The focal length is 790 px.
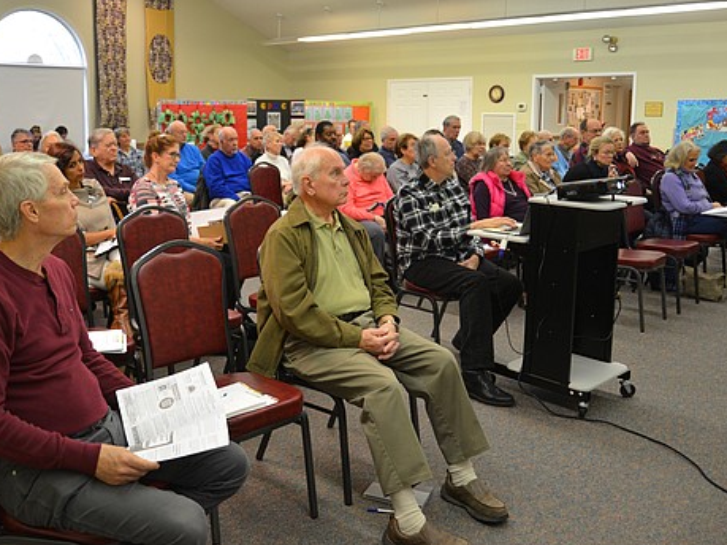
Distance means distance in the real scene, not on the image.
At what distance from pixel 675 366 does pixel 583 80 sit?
31.1ft

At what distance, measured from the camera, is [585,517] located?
2735 mm

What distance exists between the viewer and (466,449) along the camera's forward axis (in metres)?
2.70

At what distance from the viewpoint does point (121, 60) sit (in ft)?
40.5

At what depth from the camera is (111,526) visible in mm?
1657

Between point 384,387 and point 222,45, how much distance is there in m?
12.6

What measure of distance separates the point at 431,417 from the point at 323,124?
5.68m

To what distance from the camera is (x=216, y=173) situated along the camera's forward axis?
701cm

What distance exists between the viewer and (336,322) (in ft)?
8.80

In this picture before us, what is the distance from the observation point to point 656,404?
384 centimetres

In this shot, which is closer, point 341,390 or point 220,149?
point 341,390

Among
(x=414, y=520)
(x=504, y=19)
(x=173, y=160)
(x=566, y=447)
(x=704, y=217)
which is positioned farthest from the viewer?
(x=504, y=19)

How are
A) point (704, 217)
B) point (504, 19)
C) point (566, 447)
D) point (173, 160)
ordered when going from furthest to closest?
1. point (504, 19)
2. point (704, 217)
3. point (173, 160)
4. point (566, 447)

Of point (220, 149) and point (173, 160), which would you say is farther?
point (220, 149)

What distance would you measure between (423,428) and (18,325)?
2138mm

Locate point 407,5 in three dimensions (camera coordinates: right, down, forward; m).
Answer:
(0.67, -4.10, 12.18)

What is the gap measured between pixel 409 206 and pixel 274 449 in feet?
4.50

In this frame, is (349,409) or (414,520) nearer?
(414,520)

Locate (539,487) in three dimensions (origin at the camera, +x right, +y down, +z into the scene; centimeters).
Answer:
(64, 79, 295)

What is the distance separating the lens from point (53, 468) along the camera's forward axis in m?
1.66

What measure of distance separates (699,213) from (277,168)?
3.41 meters

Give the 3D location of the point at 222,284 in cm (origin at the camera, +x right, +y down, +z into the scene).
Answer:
(-50, 4, 279)

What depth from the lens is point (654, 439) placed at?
3.42 m
